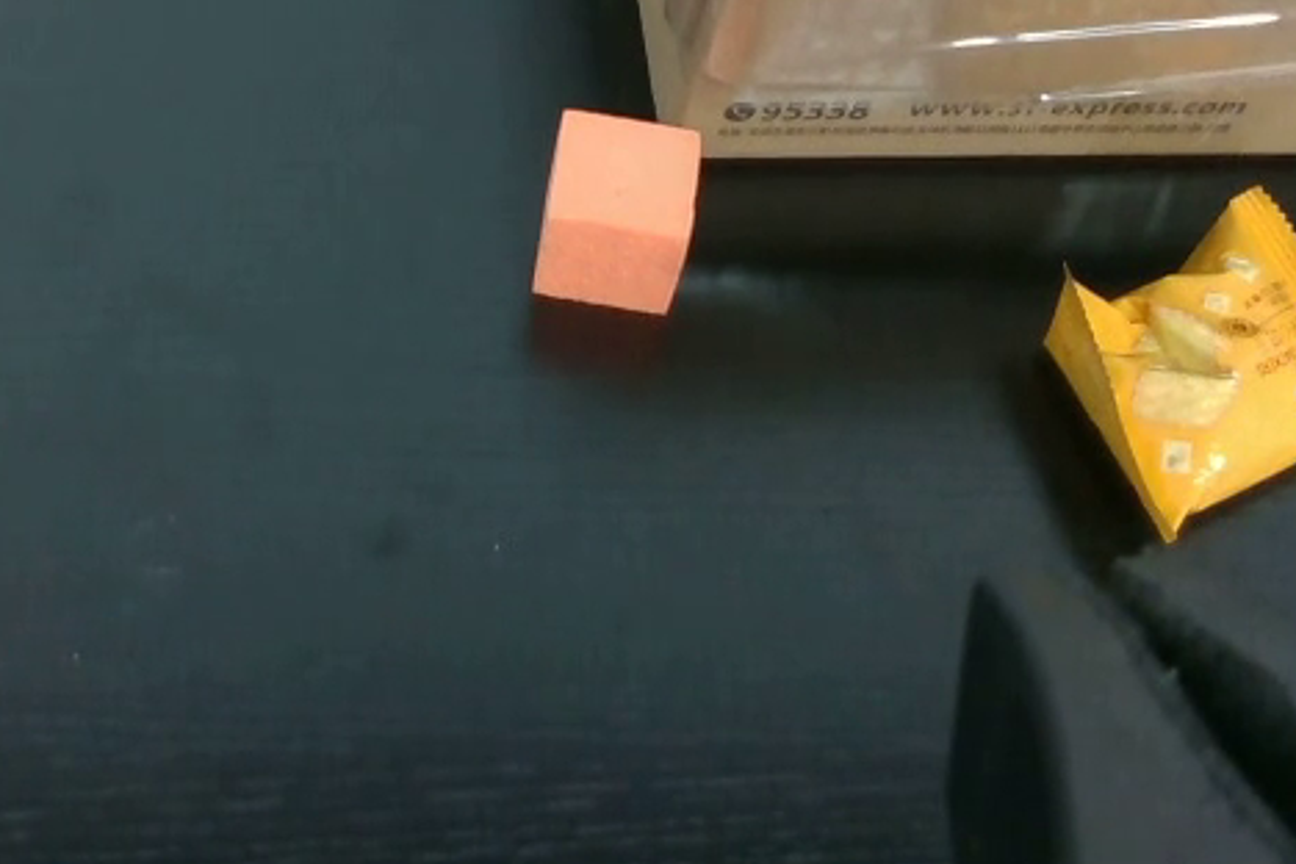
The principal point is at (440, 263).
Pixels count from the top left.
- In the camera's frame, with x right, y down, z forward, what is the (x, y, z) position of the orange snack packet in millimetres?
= 188, 27, 415
